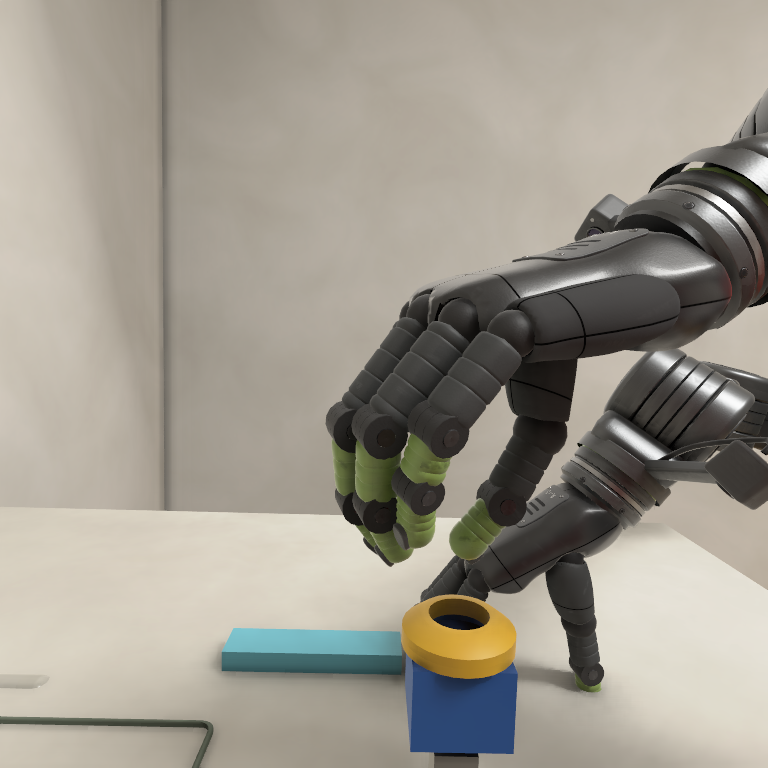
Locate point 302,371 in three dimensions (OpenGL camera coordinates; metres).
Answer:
(-0.272, 0.042, -1.762)

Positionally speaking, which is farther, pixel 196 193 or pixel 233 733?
pixel 196 193

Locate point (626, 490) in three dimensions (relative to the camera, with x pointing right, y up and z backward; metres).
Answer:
(0.156, -0.069, -0.341)

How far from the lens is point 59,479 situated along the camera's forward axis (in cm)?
119.2

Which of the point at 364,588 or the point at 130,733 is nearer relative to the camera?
the point at 130,733

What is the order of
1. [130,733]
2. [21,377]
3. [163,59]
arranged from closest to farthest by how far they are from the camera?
1. [130,733]
2. [21,377]
3. [163,59]

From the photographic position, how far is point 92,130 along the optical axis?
4.223 feet

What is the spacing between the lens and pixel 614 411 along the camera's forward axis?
363 millimetres

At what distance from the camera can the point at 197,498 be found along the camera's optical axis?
1.795 meters

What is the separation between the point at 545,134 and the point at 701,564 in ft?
5.005

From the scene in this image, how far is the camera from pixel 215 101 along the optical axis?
168.6 cm

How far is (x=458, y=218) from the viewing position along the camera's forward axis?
1725mm

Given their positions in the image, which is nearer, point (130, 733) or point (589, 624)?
point (130, 733)

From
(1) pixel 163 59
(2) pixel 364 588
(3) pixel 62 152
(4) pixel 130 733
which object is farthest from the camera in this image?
(1) pixel 163 59

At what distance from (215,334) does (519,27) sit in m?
1.385

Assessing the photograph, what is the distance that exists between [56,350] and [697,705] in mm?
1273

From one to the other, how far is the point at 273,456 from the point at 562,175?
4.359 ft

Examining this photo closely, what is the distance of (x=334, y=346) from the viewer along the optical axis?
5.762 feet

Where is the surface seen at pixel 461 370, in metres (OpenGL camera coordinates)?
(0.023, 0.004, -0.157)

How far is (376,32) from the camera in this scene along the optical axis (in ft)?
5.491

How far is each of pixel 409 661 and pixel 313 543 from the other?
36.7 centimetres

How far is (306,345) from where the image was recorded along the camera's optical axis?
5.758 feet

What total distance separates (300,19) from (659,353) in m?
1.791
